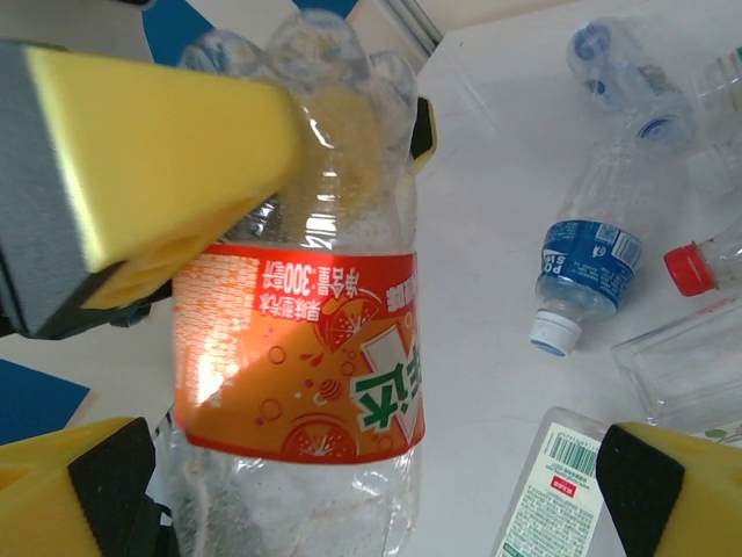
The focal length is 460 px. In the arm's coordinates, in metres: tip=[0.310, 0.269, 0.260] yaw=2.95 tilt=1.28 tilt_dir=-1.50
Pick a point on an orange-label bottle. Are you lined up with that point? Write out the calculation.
Orange-label bottle: at (303, 349)
Spot straight below the gripper: (375, 441)
Gap right in the picture ~ 0.005 m (measured in the arm's xy plane; from this camera angle, the point appears left of the landing spot)
Gap up in the picture ~ 0.008 m
Picture right, in the arm's axes = (cos(yaw), sin(yaw)) = (cos(2.95), sin(2.95)) = (-0.982, 0.190)
Picture up, in the arm's axes = (-sin(yaw), cos(yaw)) = (-0.190, -0.982)
Move = gap right * picture right + gap up * picture up = 0.005 * (-0.982, 0.190) + 0.008 * (-0.190, -0.982) = (-0.006, -0.007) m
Target = tip + move = (0.310, 0.269) + (-0.006, -0.007) = (0.304, 0.262) m
Distance to move = sqrt((-0.006)**2 + (-0.007)**2) = 0.009 m
Lined up (within 0.02 m)? 0.009 < 0.02, so yes
